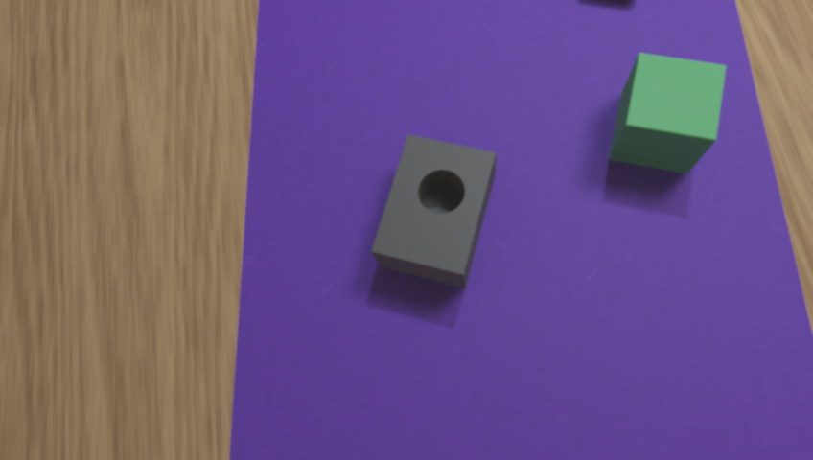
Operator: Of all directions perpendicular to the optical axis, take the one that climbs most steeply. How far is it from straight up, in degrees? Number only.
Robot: 71
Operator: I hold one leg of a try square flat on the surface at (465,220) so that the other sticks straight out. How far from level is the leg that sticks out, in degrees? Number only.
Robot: 90
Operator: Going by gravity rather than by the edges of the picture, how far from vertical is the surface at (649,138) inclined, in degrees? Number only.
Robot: 0
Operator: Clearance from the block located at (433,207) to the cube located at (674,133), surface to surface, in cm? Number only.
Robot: 8
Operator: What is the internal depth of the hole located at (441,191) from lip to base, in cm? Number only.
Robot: 3
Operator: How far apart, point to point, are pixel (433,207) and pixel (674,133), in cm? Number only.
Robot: 16
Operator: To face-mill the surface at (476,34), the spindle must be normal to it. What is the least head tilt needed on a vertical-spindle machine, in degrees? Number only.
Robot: 0
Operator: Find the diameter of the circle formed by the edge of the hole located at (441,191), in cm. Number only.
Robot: 3
